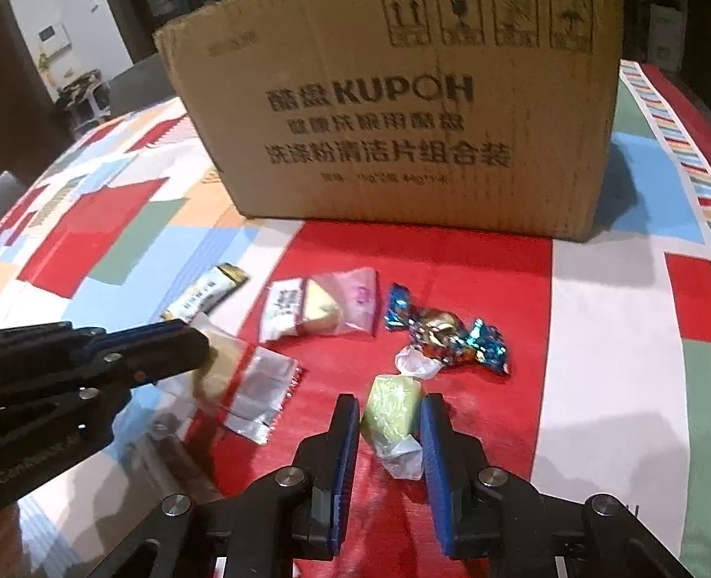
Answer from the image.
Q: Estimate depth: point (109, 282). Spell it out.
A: Eleven inches.
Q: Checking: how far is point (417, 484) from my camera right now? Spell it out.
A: Five inches.
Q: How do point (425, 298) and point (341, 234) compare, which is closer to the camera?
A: Point (425, 298).
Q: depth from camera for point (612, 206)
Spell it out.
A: Eight inches.
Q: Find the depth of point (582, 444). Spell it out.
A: Five inches.
